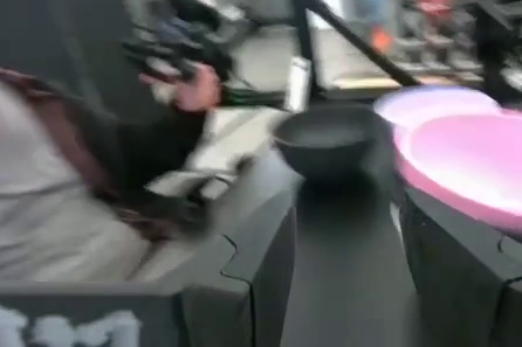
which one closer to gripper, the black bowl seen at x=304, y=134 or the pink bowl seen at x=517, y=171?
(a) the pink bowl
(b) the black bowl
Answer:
a
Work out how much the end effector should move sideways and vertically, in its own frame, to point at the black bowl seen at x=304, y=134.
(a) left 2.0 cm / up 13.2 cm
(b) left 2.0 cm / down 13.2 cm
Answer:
b
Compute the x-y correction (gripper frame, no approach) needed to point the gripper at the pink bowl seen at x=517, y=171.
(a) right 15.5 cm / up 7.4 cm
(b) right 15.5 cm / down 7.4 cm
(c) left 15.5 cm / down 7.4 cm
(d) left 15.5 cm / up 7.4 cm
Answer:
b
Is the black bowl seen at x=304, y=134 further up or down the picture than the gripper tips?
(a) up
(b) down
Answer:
a
